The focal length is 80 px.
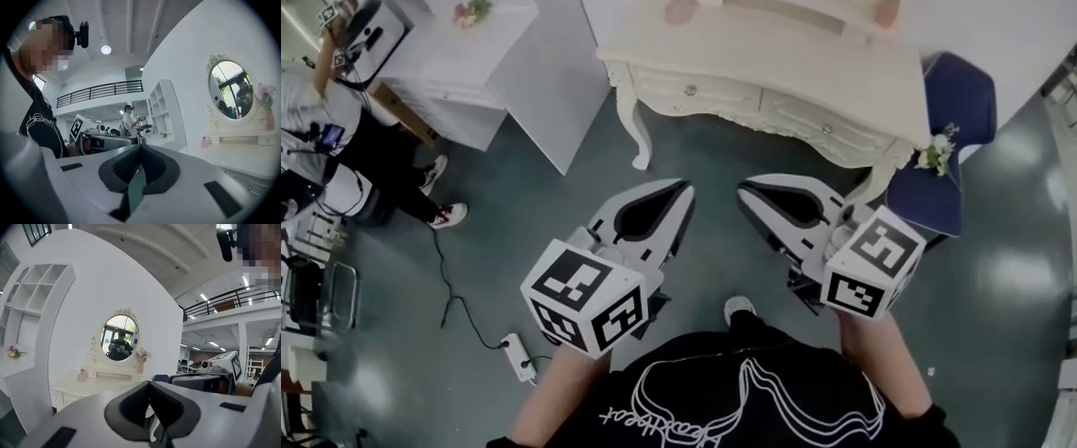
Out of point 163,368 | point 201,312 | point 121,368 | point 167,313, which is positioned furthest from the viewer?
point 201,312

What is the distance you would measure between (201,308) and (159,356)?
381.9 cm

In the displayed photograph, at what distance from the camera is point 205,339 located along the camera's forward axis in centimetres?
438.1

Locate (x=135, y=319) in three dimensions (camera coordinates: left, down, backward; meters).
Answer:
(0.066, -0.209, -1.028)

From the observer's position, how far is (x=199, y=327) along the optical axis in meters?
3.156

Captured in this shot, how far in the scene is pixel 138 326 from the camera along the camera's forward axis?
103.2 centimetres

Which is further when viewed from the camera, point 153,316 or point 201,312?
point 201,312

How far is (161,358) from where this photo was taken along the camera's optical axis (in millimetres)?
1138

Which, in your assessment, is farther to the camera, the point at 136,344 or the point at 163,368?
the point at 163,368

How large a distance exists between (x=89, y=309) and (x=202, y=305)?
4.376m

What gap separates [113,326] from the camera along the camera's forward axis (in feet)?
3.096

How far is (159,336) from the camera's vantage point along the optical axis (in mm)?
1166

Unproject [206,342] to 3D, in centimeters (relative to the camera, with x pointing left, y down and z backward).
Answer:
(-452.0, 33.7, -442.3)

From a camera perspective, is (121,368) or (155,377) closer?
(121,368)

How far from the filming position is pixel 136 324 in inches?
40.85

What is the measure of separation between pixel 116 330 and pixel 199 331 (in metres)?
4.147

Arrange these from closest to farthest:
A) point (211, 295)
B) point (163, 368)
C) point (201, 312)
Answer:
point (163, 368)
point (201, 312)
point (211, 295)

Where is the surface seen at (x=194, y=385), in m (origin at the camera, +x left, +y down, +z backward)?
(-0.086, 0.078, -0.095)

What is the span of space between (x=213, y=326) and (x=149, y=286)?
3190mm

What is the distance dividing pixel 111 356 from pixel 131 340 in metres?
0.317

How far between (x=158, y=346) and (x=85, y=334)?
96.9 cm

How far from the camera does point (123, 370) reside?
90.3 centimetres

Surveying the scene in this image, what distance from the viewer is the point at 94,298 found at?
869 mm
